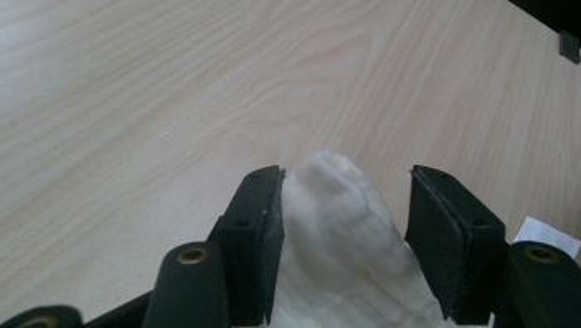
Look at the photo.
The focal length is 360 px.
**quick q: the spot at column 185, row 121 under 86 mm from the cam?**
no

**Looking at this photo, is the spot at column 433, row 93 or the spot at column 134, row 221 farther from where the picture was taken? Reply in plain English.**
The spot at column 433, row 93, it's more distant.

**Let me check the distance from the spot at column 134, row 221 to the spot at column 215, row 112. Roughly is fine. Reply in plain English.**
About 65 mm apart.

**What distance separates the spot at column 185, row 121 from the spot at column 449, row 18? Roughly is fine. Reply in plain English.**
240 mm or so.

**Distance of the spot at column 28, row 193 relative to the spot at column 433, row 93? Roughly is fine. Reply in plain English.**
That's roughly 223 mm.

**I want the one farther from the camera, the spot at column 202, row 32 or the spot at column 28, row 193. Reply in plain English.**
Farther: the spot at column 202, row 32

